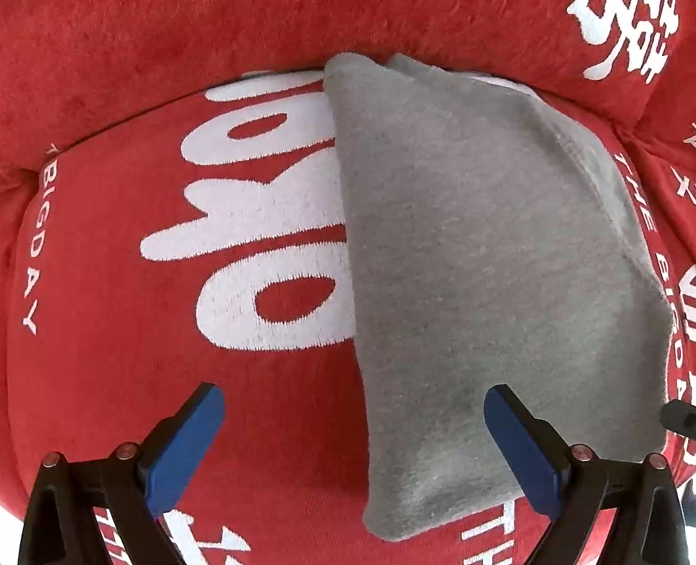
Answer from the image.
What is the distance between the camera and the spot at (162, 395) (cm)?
16.2
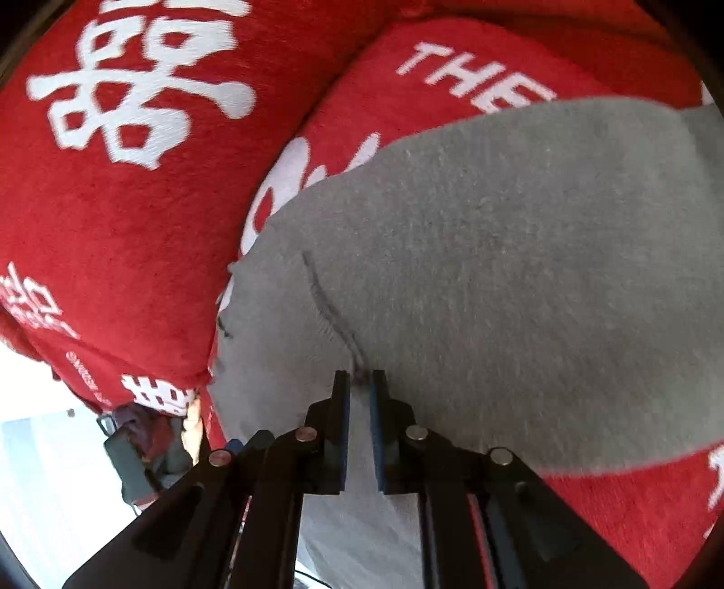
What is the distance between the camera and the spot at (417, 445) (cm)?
7.2
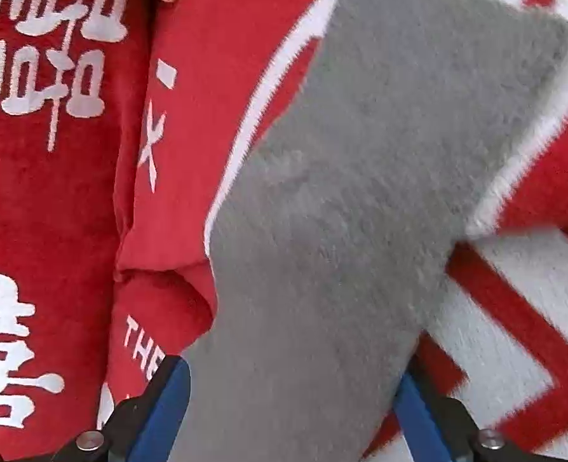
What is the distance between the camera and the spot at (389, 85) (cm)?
11.9
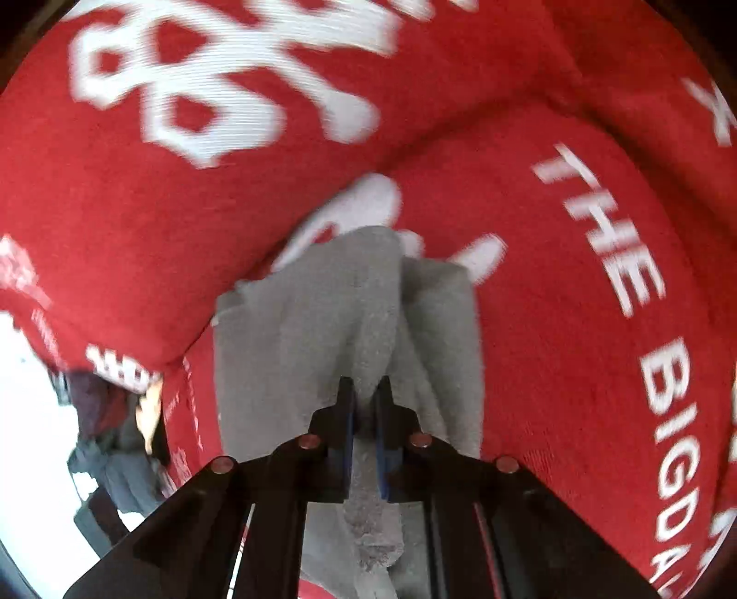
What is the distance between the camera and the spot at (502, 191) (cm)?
13.6
